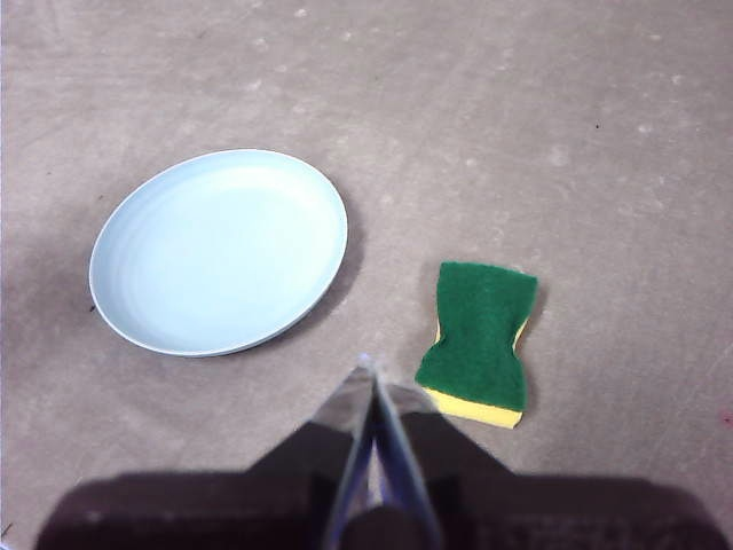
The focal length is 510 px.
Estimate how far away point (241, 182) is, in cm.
45.6
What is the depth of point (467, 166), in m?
0.46
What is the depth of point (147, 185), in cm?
43.5
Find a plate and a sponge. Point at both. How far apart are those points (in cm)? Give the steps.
Plate: at (225, 246), depth ≈ 42.1 cm
Sponge: at (470, 372), depth ≈ 31.7 cm
Offset in the image plane ≈ 19.9 cm
Depth offset = 42.1 − 31.7 = 10.4 cm
Straight-line distance = √(offset in the image plane² + depth offset²) = √(19.9² + 10.4²) = 22.5 cm
